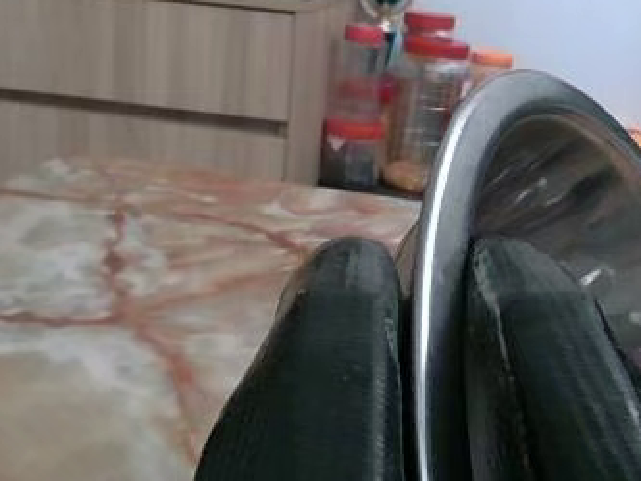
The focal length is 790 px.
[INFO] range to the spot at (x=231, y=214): 70 cm
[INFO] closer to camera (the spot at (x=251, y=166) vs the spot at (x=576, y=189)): the spot at (x=576, y=189)
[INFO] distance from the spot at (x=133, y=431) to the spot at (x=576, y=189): 30 cm
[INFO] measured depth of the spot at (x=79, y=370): 45 cm
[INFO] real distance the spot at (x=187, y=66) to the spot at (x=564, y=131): 97 cm
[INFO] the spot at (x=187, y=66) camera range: 107 cm
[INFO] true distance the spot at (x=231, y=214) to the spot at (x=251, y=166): 41 cm
